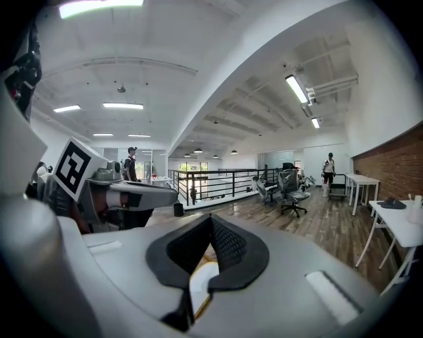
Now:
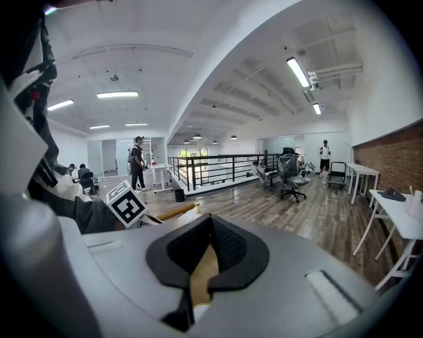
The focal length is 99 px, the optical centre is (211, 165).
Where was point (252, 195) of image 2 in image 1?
[252, 210]
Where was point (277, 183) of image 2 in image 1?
[277, 198]
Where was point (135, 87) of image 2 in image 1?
[140, 100]
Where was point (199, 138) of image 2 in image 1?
[200, 152]
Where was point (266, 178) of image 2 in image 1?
[266, 193]
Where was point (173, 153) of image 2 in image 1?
[174, 166]
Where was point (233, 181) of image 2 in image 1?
[233, 197]
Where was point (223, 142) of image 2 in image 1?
[223, 157]
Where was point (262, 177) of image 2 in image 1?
[262, 193]
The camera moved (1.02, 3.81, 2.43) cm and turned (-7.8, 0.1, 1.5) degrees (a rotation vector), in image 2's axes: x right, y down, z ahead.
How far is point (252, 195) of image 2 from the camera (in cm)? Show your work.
Same point in image 1: (252, 210)
Lens distortion: too large to triangulate
Depth ≈ 240.8 cm
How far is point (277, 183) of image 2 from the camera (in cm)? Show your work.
Same point in image 1: (277, 198)
Lens distortion: too large to triangulate
Depth ≈ 248.3 cm
